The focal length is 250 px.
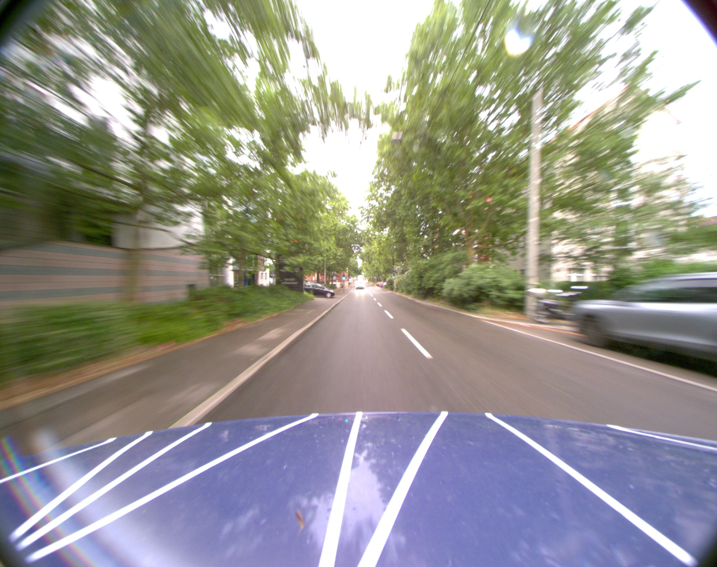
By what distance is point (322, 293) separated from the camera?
27072mm

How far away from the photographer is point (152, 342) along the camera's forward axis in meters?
5.66

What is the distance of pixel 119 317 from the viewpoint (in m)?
4.75

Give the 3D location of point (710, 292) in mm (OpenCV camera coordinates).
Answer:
(5718, 98, 4103)

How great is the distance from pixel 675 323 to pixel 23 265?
15.8m

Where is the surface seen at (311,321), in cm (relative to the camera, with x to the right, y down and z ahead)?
(-213, 157, 1113)

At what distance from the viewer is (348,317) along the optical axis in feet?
41.0

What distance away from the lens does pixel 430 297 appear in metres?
19.2

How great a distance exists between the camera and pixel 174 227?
14.2 m

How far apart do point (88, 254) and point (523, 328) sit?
16268 mm

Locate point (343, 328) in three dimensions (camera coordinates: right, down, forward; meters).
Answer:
(-0.60, 1.60, 9.52)

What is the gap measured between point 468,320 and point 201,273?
16.9 meters

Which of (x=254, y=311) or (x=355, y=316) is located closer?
(x=254, y=311)

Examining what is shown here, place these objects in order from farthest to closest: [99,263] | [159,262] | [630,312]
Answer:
1. [159,262]
2. [99,263]
3. [630,312]

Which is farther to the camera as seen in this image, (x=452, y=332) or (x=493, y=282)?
(x=493, y=282)

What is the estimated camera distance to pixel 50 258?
8330 millimetres

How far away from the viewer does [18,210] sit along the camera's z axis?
4.43m

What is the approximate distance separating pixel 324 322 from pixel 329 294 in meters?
16.1

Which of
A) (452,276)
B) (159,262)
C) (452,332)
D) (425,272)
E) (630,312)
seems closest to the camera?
(630,312)

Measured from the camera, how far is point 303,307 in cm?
1609

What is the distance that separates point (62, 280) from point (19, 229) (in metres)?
3.43

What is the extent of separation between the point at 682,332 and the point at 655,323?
41cm

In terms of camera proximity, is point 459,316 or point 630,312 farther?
point 459,316
